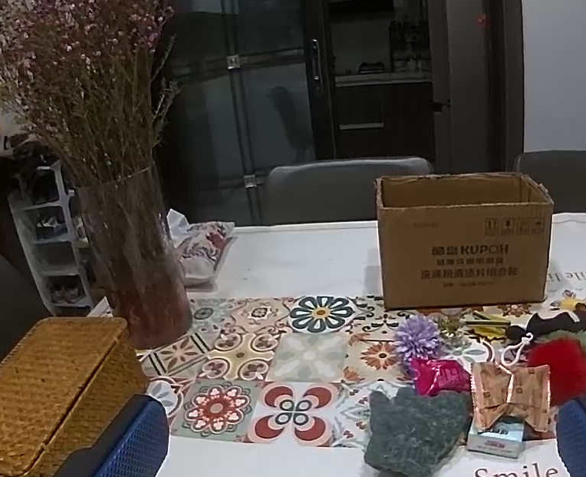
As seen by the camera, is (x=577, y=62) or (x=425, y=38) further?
(x=425, y=38)

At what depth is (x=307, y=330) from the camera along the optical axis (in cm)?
63.6

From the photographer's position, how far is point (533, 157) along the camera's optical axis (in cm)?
91.6

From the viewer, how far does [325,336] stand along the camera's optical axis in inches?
24.27

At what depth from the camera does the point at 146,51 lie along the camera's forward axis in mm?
546

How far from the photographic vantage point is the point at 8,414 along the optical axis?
1.316 feet

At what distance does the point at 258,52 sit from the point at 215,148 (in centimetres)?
44.7

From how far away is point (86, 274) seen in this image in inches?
78.15

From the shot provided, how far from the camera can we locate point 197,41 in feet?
5.88

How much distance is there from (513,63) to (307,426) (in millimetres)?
1500

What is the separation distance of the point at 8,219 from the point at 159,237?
1.64 m

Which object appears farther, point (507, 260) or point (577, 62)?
point (577, 62)

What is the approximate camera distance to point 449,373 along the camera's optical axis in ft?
1.52

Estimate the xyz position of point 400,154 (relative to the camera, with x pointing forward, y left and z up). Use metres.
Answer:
(3.611, -0.836, 0.671)

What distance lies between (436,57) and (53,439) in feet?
6.04

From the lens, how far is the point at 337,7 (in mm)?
3561

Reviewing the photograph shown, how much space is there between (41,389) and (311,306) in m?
0.40

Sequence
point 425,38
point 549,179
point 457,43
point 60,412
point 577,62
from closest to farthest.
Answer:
point 60,412
point 549,179
point 577,62
point 457,43
point 425,38

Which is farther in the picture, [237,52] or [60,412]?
[237,52]

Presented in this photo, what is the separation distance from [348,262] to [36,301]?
65.4 centimetres

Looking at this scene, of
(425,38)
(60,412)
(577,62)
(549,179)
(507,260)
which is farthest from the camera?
(425,38)

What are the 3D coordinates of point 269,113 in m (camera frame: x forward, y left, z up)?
(1.864, 0.102, 0.503)

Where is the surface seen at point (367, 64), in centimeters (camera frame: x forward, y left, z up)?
(369.9, -58.5, 144.4)
